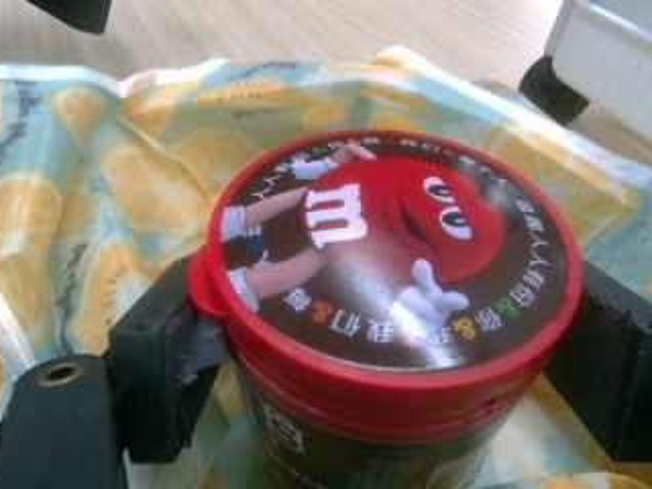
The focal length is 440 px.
Depth to the red lid @ x=384, y=276, please. Use centimetres. Reply in plain English.
Answer:
The camera sees the red lid @ x=384, y=276 at a depth of 6.9 centimeters.
Tell me how far into the scene point x=324, y=206 sits, measured from the camera. Use centimetres. Reply in plain English.
Answer:
Looking through the camera, point x=324, y=206 is about 7.9 centimeters away.
Is point x=255, y=316 less than 3 centimeters from the camera?
Answer:
no
When you look at this photo, can you tell me which of the two, point x=282, y=361 or point x=298, y=168, is positioned farther away from the camera that took it? Reply in plain English.
Answer:
Out of point x=282, y=361 and point x=298, y=168, the one further from the camera is point x=298, y=168.
Camera-to-point x=280, y=424 range? Use centimetres. Reply in plain English.
Answer:
The distance from the camera to point x=280, y=424 is 7.2 centimeters.
Quick one: depth of point x=386, y=278? Use centimetres. Reply in plain English.
Answer:
The distance between the lens and point x=386, y=278 is 6.8 centimeters.
Say how far point x=282, y=361 is from the red lid @ x=384, y=276. Use centimetres. Reply in plain English.
Answer:
The straight-line distance between point x=282, y=361 and the red lid @ x=384, y=276 is 2.0 centimeters.
